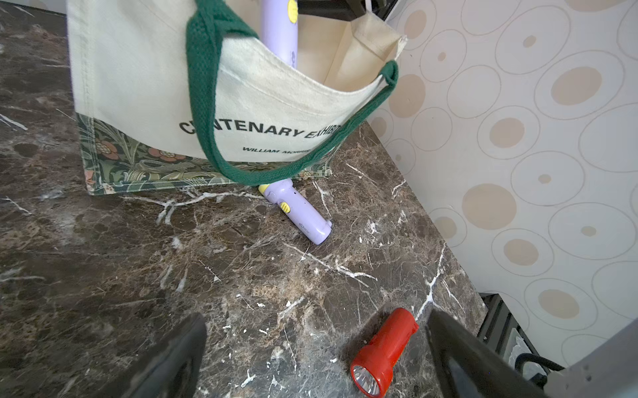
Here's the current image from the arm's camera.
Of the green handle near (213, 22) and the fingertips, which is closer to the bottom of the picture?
the fingertips

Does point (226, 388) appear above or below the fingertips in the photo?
below

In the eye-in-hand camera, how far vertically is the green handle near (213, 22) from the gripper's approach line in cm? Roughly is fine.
up 11 centimeters

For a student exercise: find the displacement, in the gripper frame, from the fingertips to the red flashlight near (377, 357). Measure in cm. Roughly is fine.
right 7 centimeters; down 19 centimeters; forward 10 centimeters

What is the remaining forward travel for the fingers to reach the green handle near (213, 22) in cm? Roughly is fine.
7 centimeters

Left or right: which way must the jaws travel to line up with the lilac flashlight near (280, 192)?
left

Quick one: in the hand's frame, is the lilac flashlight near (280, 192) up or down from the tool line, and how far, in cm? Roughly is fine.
down 5 centimeters

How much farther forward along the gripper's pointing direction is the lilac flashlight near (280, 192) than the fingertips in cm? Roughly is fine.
23 centimeters

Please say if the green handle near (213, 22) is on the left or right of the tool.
left

